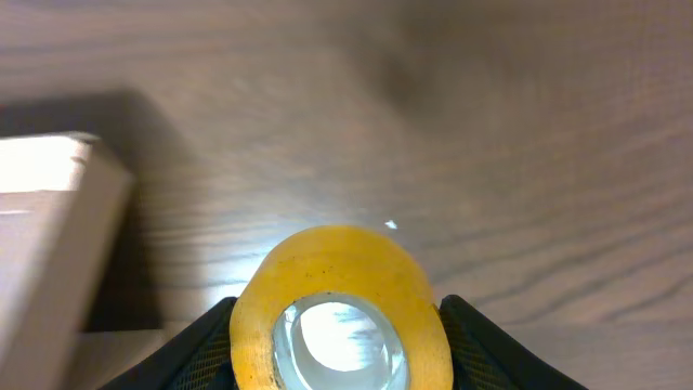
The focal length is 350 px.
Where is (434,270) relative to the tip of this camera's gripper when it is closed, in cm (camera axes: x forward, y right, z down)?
(13.1, 5.9, 1.5)

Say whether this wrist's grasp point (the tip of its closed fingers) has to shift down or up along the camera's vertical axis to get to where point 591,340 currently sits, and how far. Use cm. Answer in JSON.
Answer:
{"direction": "down", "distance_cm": 6.1}

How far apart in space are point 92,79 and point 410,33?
20.2cm

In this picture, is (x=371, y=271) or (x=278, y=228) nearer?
(x=371, y=271)

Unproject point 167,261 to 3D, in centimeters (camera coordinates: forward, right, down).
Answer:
(23.7, -11.9, 4.6)

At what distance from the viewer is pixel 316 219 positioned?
0.225 meters

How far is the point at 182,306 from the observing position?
241mm

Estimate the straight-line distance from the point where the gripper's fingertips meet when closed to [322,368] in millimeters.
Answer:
13

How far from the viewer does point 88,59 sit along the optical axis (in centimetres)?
22.1

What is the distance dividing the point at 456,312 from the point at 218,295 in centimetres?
19.6

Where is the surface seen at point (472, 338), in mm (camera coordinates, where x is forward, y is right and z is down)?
(74, 27, 31)

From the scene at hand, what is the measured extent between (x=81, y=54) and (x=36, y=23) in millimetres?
33

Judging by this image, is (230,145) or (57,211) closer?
(57,211)

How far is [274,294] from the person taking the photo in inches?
2.87

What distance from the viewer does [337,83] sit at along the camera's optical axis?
0.212 m

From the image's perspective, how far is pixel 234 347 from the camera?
0.075 metres

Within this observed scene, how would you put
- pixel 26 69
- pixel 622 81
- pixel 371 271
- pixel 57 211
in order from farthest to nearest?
pixel 26 69, pixel 622 81, pixel 57 211, pixel 371 271

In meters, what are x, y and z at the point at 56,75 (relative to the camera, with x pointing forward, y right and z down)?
(0.223, -0.184, -0.076)

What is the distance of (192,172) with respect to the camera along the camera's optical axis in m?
0.226

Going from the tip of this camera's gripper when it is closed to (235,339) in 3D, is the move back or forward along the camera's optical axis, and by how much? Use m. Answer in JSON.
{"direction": "back", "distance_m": 0.020}

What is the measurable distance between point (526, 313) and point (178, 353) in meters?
0.226

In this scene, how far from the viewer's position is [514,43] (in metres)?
0.202

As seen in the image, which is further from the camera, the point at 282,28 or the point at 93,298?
the point at 93,298

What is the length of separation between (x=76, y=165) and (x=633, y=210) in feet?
1.059

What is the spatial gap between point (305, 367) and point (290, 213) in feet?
0.487

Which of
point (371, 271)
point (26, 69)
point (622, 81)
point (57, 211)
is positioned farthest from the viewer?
point (26, 69)

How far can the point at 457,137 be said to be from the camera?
8.35 inches
